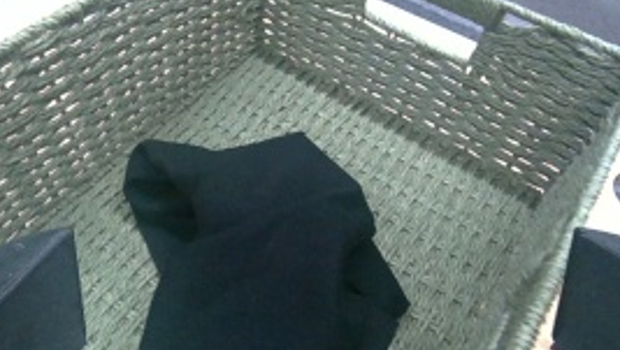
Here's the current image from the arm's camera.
Of the green woven rectangular basket at 528,84 and the crumpled black cloth garment at 256,307, the camera is closer to the crumpled black cloth garment.
The distance between the lens and pixel 40,158 is 27.9 centimeters.
The distance between the lens and pixel 354,82 is 39.6 centimeters.
